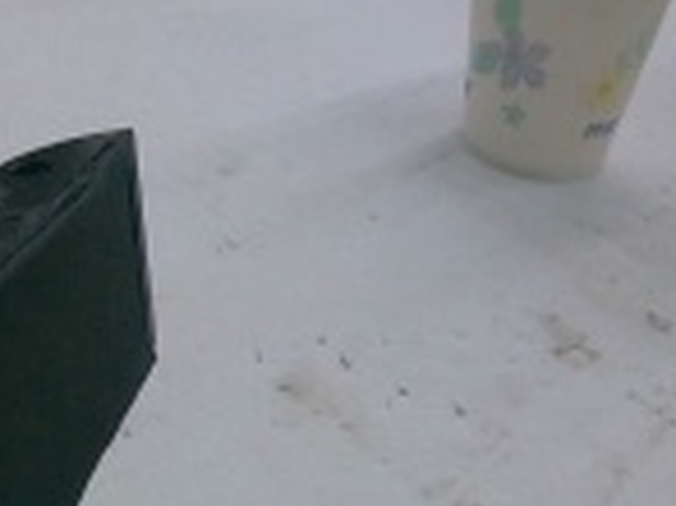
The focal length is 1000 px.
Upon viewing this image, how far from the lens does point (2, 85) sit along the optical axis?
34.8cm

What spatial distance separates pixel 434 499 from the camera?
0.214 m

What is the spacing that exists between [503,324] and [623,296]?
0.042 m

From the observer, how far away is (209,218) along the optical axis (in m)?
0.294

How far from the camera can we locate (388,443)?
0.226 meters

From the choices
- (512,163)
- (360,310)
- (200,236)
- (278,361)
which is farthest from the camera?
(512,163)

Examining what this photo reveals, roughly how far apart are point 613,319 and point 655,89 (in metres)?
0.183

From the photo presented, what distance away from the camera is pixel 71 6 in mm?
415

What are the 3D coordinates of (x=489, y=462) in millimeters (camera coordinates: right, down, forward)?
(34, 46, 224)

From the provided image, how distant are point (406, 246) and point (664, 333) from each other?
7.7 cm

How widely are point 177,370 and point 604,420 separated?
4.02 inches

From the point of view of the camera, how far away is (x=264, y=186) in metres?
0.312

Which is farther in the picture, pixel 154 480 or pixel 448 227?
pixel 448 227

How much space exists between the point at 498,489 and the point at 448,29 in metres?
0.277

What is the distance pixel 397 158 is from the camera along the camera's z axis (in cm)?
33.8

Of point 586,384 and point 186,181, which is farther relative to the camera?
point 186,181

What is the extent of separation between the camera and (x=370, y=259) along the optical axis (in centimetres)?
28.5

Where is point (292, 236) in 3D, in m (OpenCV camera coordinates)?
(-0.012, -0.005, 0.291)

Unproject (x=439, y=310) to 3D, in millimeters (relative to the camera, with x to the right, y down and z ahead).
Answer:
(28, 15, 269)

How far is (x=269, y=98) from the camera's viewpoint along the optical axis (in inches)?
14.34

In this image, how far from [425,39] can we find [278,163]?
0.138 meters

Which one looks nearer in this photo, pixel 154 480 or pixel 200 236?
pixel 154 480

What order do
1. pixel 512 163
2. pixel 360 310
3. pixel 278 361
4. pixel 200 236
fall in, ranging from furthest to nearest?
pixel 512 163 → pixel 200 236 → pixel 360 310 → pixel 278 361
